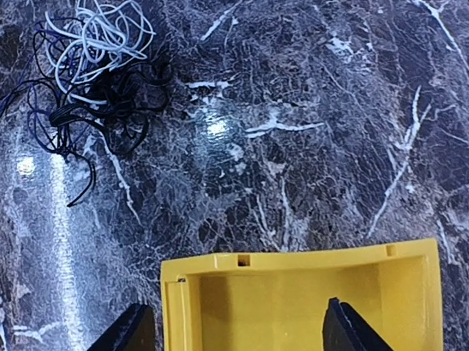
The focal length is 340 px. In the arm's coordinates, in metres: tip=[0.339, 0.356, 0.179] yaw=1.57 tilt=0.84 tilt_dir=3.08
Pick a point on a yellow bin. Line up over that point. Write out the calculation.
Yellow bin: pixel (243, 314)
Going straight down, the gripper lands at: (225, 297)
Error right in the picture: about 0.013 m
Error up in the picture: about -0.014 m
Picture right, in the arm's axes = (cos(yaw), sin(yaw)) = (cos(1.57), sin(1.57)) = (0.001, 1.000)
Picture up, in the arm's axes = (-sin(yaw), cos(yaw)) = (-1.000, 0.001)
Move = error right * picture right + error up * picture up = 0.013 * (0.001, 1.000) + (-0.014) * (-1.000, 0.001) = (0.014, 0.013) m
Goal = tip + move = (0.339, 0.356) + (0.014, 0.013) = (0.353, 0.369) m
Distance to move = sqrt(0.014^2 + 0.013^2) = 0.019 m
Lined up before the move (within 0.02 m)? 0.019 < 0.02, so yes
